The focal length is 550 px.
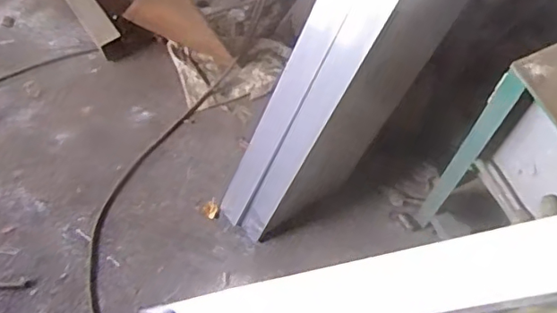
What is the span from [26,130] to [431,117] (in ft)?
3.967

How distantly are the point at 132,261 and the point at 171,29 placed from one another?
67.2 centimetres

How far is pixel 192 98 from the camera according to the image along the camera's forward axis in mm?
1722

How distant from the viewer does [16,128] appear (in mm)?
1745

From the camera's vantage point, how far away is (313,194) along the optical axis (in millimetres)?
1545

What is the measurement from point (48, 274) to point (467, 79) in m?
1.243

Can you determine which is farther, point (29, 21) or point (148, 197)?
point (29, 21)

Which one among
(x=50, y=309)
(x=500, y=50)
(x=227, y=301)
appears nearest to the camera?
(x=227, y=301)

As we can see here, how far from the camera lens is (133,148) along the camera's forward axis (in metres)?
1.657

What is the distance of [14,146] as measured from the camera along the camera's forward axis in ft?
5.648

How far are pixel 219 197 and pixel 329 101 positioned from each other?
56.9 cm

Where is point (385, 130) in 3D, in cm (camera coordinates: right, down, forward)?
(29.0, -7.1, 147.6)

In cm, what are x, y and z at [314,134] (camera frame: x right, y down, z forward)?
(8.0, -4.7, 120.6)

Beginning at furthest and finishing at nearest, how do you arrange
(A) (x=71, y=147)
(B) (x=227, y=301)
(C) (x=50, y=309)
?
1. (A) (x=71, y=147)
2. (C) (x=50, y=309)
3. (B) (x=227, y=301)

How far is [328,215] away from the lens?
1582mm

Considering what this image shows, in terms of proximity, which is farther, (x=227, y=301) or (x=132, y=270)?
(x=132, y=270)

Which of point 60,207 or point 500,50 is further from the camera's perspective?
point 60,207

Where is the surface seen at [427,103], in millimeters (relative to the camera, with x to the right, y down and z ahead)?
(392, -139, 1428)

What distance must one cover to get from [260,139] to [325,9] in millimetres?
406

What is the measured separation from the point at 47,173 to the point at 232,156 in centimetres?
54.2

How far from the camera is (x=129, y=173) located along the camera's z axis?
5.350 feet

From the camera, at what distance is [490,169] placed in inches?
46.22

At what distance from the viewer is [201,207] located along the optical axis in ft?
5.198
